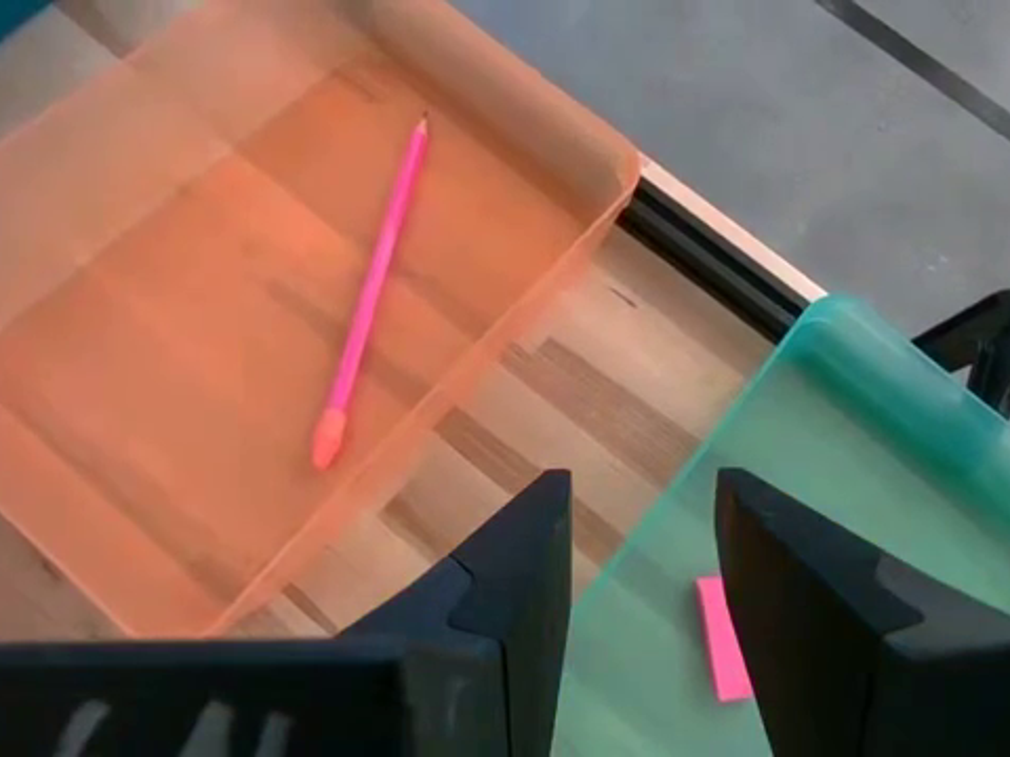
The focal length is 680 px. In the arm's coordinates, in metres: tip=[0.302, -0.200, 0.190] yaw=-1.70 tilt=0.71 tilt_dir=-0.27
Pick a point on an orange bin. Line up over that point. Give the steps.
Orange bin: pixel (137, 255)
Going straight down, the gripper lands at: (558, 575)
Error right in the image ~ -0.198 m
Error up in the image ~ 0.140 m
Image right, in the arm's axes = (cos(yaw), sin(yaw)) = (cos(-1.70), sin(-1.70)) = (-0.129, -0.992)
Image up, in the arm's axes = (-sin(yaw), cos(yaw)) = (0.992, -0.129)
Move = error right * image right + error up * image up = -0.198 * (-0.129, -0.992) + 0.140 * (0.992, -0.129) = (0.164, 0.178) m
Goal = tip + move = (0.302, -0.200) + (0.164, 0.178) = (0.466, -0.022) m
Length of the move = sqrt(0.164**2 + 0.178**2) = 0.242 m
Lined up before the move (within 0.02 m)? 0.242 >= 0.02, so no
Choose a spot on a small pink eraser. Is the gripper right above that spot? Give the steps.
Small pink eraser: pixel (731, 682)
Going straight down, the gripper lands at: (558, 575)
Error right in the image ~ 0.073 m
Error up in the image ~ -0.044 m
Image right, in the arm's axes = (cos(yaw), sin(yaw)) = (cos(-1.70), sin(-1.70)) = (-0.129, -0.992)
Image up, in the arm's axes = (-sin(yaw), cos(yaw)) = (0.992, -0.129)
Move = error right * image right + error up * image up = 0.073 * (-0.129, -0.992) + (-0.044) * (0.992, -0.129) = (-0.053, -0.067) m
Goal = tip + move = (0.302, -0.200) + (-0.053, -0.067) = (0.249, -0.267) m
Length of the move = sqrt((-0.053)**2 + (-0.067)**2) = 0.085 m
Lined up (within 0.02 m)? 0.085 >= 0.02, so no
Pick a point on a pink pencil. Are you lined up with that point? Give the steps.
Pink pencil: pixel (329, 434)
Going straight down, the gripper lands at: (558, 575)
Error right in the image ~ -0.102 m
Error up in the image ~ 0.058 m
Image right, in the arm's axes = (cos(yaw), sin(yaw)) = (cos(-1.70), sin(-1.70)) = (-0.129, -0.992)
Image up, in the arm's axes = (-sin(yaw), cos(yaw)) = (0.992, -0.129)
Move = error right * image right + error up * image up = -0.102 * (-0.129, -0.992) + 0.058 * (0.992, -0.129) = (0.071, 0.094) m
Goal = tip + move = (0.302, -0.200) + (0.071, 0.094) = (0.373, -0.106) m
Length of the move = sqrt(0.071**2 + 0.094**2) = 0.118 m
Lined up (within 0.02 m)? 0.118 >= 0.02, so no
